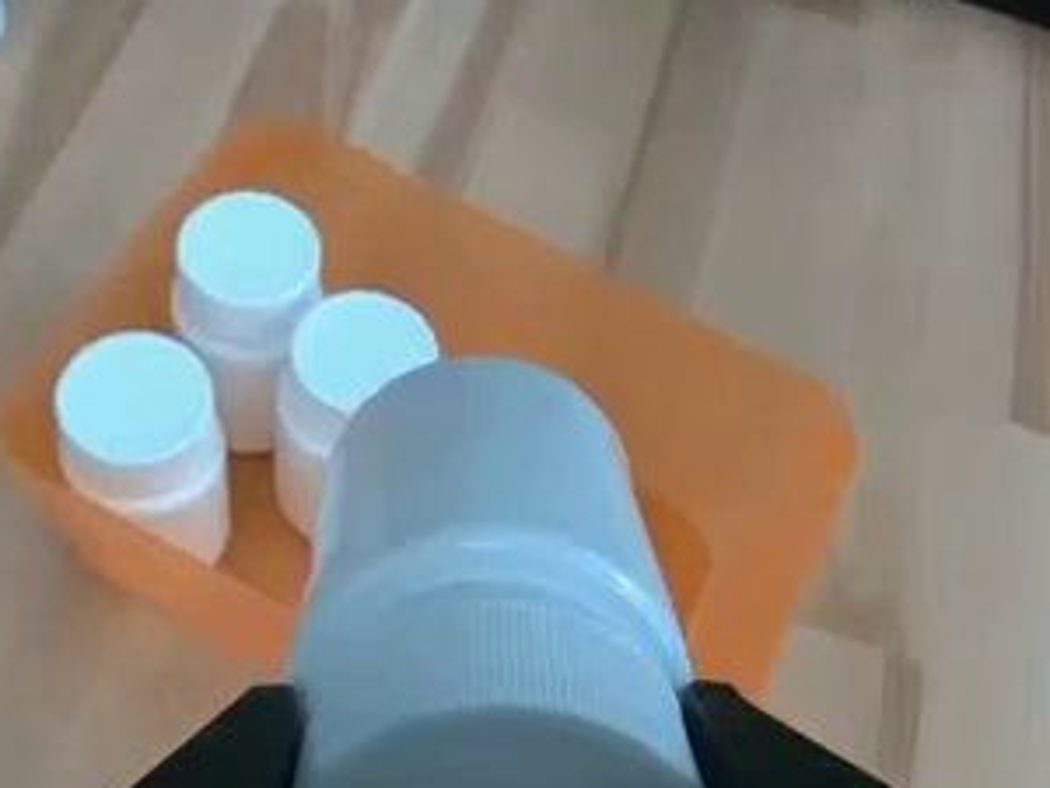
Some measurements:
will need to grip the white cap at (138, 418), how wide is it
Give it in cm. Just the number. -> 3.4
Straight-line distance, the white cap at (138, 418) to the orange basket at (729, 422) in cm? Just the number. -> 16.1
